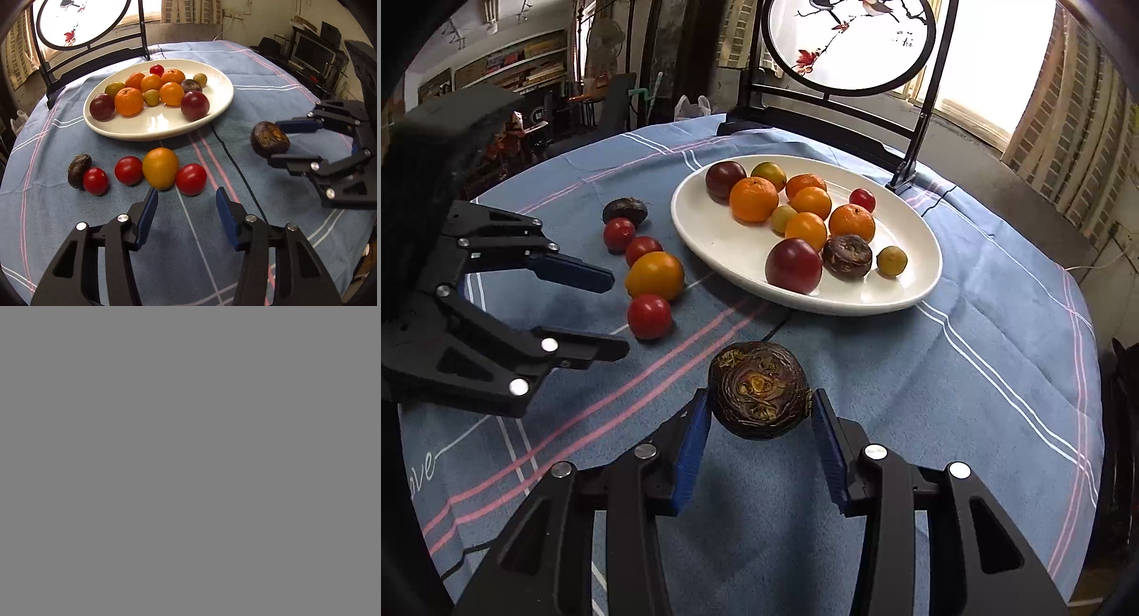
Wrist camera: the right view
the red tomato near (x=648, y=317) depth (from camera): 16.1 centimeters
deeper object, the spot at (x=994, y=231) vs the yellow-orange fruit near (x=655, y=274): the spot at (x=994, y=231)
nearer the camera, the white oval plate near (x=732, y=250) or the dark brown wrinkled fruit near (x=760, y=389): the dark brown wrinkled fruit
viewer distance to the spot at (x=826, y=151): 46.1 centimeters
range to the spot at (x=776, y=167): 27.6 centimeters
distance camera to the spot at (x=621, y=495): 5.5 centimeters
